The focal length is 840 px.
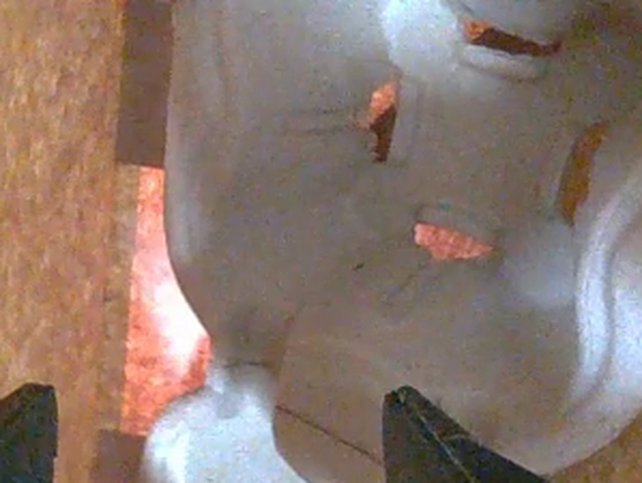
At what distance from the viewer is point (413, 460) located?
0.123 meters

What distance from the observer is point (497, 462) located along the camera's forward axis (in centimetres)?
10.5

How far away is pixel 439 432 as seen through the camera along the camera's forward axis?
0.117m

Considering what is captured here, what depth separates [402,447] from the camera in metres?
0.131

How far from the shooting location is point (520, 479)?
0.323 feet
